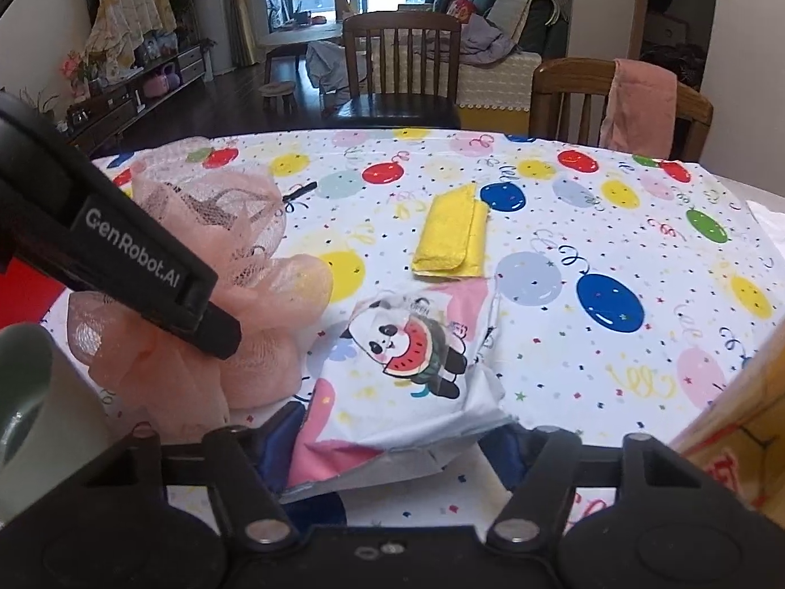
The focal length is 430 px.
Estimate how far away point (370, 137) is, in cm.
41.0
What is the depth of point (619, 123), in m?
0.725
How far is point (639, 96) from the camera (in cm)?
67.2
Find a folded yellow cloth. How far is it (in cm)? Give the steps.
Location: (452, 240)
Edge pixels: (423, 227), (485, 233)
Size in the image = sqrt((485 - 423)^2 + (233 - 227)^2) = 62 px
Actual size ≈ 3.9 cm
Distance from the camera = focal length * actual size / size in the image = 430 * 3.9 / 62 = 27.0 cm
